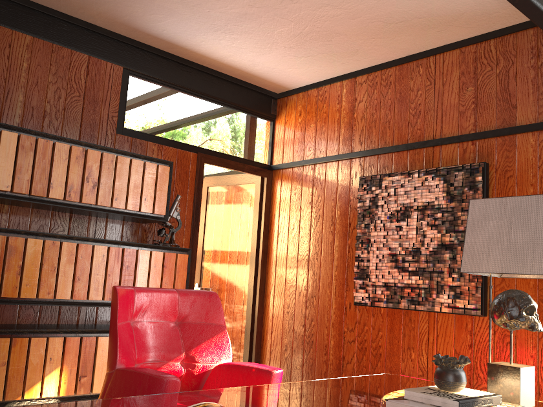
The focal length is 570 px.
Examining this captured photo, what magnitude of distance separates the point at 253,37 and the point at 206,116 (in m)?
0.81

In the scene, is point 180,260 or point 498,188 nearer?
point 498,188

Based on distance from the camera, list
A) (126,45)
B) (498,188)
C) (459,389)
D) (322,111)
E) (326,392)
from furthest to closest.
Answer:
(322,111) > (126,45) > (498,188) > (326,392) > (459,389)

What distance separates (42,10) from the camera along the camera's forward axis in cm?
344

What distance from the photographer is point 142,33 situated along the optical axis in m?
3.76

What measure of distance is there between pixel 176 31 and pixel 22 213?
148 cm

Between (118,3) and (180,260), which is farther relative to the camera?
(180,260)

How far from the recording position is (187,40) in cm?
382

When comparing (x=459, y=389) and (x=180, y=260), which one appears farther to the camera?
(x=180, y=260)

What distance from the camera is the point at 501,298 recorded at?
2081 millimetres

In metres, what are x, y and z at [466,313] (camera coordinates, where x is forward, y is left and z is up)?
(3.22, -1.10, -0.62)

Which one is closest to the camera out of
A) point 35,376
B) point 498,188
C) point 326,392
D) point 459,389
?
point 459,389

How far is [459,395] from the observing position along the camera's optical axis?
1.75 metres

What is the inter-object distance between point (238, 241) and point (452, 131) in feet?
6.53

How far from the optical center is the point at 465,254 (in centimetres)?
210

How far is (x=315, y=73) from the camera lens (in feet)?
14.0

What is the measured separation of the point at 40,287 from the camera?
3048 mm

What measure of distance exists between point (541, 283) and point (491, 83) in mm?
1196

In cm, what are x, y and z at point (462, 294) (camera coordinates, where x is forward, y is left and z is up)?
(325, -108, -52)

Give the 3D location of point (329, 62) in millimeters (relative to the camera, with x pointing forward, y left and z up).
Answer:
(4024, -407, 992)

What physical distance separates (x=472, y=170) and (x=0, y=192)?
259cm

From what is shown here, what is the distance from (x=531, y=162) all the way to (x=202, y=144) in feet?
7.37

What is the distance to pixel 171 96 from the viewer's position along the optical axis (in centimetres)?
409
